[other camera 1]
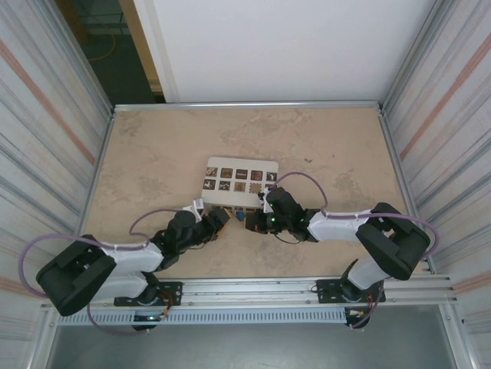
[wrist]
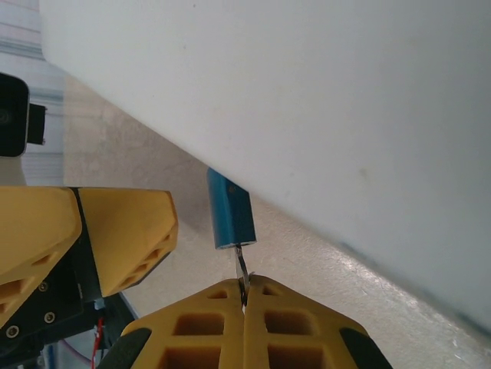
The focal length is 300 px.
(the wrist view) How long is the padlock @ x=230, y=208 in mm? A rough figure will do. 19 mm, roughly.
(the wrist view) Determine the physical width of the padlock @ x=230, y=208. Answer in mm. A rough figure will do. Looks like 12 mm.
